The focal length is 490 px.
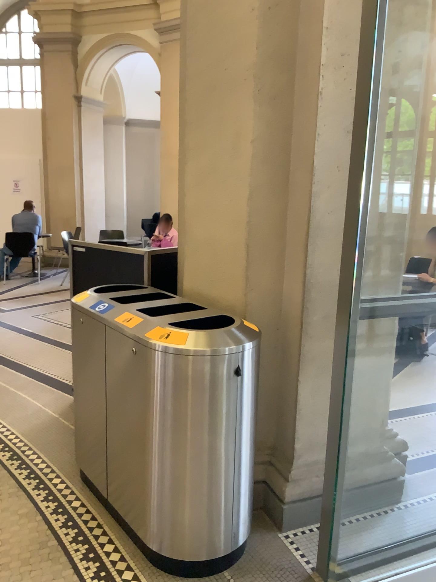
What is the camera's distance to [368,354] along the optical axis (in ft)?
7.77

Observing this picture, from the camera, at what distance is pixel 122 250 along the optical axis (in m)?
3.03

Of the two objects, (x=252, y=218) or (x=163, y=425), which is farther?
(x=252, y=218)

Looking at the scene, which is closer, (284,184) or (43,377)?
(284,184)

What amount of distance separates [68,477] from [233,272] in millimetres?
1436

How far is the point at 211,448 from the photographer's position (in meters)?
1.85

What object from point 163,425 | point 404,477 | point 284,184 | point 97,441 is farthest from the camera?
point 404,477

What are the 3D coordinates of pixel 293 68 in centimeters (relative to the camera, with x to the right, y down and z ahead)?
(32, -97, 213)

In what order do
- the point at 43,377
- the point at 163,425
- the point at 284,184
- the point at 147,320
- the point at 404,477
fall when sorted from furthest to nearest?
the point at 43,377, the point at 404,477, the point at 284,184, the point at 147,320, the point at 163,425

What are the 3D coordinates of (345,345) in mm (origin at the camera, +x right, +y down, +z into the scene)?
(462, 206, 1778)

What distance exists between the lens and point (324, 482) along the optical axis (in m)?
1.95

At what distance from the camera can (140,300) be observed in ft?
7.89

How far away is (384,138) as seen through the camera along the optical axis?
219 centimetres

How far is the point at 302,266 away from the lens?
2.19m

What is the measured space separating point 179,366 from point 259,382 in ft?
2.49

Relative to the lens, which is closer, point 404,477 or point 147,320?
point 147,320

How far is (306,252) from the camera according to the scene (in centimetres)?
216

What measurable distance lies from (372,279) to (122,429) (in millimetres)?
1369

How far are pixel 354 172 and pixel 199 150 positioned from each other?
3.35ft

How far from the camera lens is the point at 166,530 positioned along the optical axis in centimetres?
194

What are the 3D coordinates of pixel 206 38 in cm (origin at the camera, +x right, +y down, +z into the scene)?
(-6, -120, 233)

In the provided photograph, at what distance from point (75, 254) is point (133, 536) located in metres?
1.85

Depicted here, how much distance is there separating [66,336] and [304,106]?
3.68 metres
